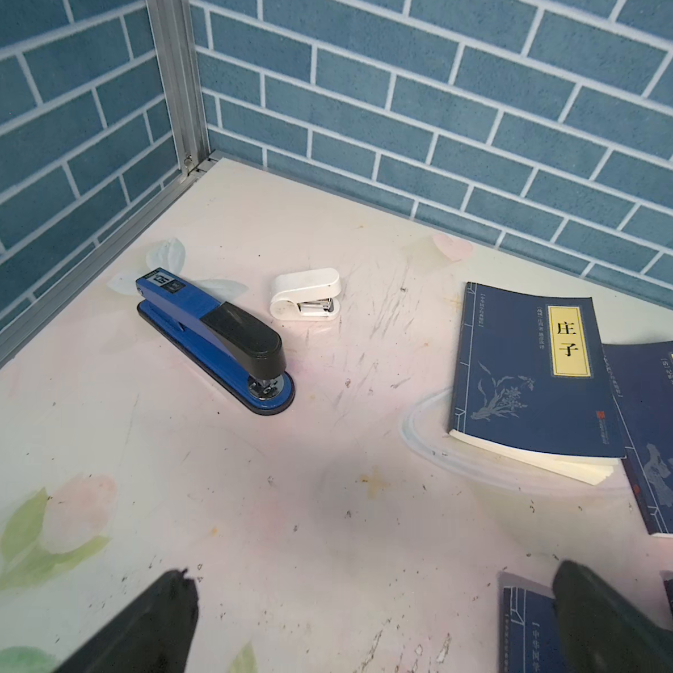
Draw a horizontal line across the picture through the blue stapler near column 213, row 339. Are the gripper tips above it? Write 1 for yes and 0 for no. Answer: 0
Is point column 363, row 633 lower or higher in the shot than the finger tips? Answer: lower
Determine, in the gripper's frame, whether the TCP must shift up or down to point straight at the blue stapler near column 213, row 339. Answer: down
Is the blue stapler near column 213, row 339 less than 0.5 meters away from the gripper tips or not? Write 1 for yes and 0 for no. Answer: 1
